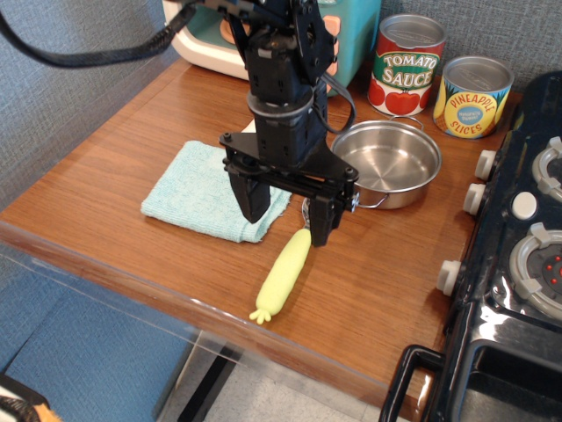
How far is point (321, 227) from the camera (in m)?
0.36
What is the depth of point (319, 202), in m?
0.34
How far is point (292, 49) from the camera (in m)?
0.28
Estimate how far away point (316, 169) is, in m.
0.34
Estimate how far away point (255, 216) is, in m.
0.40
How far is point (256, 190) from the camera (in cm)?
38.5
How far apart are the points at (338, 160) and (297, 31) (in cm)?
9.7
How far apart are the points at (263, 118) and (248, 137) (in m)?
0.06
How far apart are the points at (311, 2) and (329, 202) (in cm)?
12.2
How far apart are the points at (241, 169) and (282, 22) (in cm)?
12.6
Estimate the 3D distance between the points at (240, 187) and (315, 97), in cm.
8.6
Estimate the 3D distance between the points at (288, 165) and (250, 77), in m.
0.06
